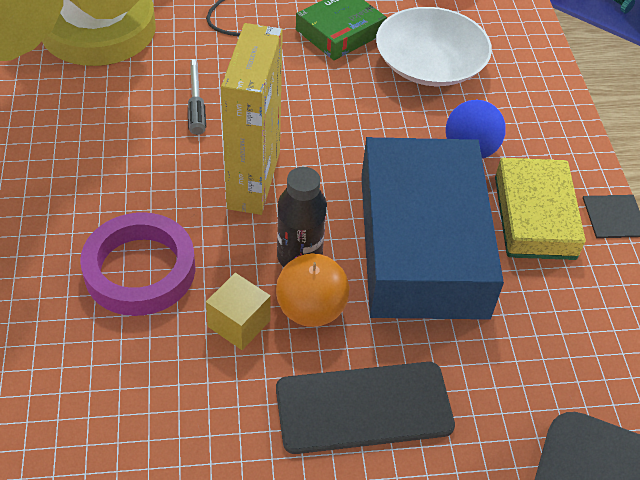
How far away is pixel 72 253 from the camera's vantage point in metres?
0.888

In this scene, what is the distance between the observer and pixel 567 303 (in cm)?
88.0

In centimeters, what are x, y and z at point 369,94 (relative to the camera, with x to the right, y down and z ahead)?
(5.8, -17.0, 105.3)

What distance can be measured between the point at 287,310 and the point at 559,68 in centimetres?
50.6

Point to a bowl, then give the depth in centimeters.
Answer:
[433, 45], 110.7 centimeters

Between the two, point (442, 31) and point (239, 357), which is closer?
point (239, 357)

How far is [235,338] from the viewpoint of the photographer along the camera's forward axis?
2.694 ft

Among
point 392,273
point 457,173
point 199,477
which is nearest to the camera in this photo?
point 199,477

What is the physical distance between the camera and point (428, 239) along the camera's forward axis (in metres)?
0.842

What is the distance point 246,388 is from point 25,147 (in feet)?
1.254

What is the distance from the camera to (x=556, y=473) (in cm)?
75.8

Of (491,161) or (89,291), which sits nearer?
(89,291)

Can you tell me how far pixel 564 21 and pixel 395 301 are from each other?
5.082ft

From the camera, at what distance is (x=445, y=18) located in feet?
3.639

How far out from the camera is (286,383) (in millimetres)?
800

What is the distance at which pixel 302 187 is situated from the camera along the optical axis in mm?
807

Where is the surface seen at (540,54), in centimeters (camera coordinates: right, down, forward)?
(27.2, -22.9, 111.3)

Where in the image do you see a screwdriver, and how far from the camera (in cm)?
(196, 104), 100.1 cm

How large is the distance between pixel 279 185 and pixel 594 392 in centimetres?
37.8
